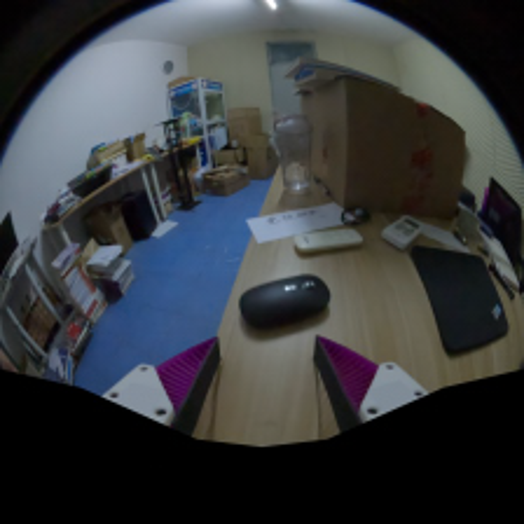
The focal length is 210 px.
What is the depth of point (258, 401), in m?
0.15
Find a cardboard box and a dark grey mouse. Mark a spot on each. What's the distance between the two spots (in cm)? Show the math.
Cardboard box: pixel (375, 148), depth: about 31.7 cm
Dark grey mouse: pixel (293, 298), depth: about 21.4 cm
Gap across the image: about 32.9 cm
Depth gap = 31.7 - 21.4 = 10.3 cm
Distance = sqrt(gap across the image^2 + depth gap^2) = sqrt(32.9^2 + 10.3^2) = 34.5 cm
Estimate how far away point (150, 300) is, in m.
1.20
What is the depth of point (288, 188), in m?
0.51
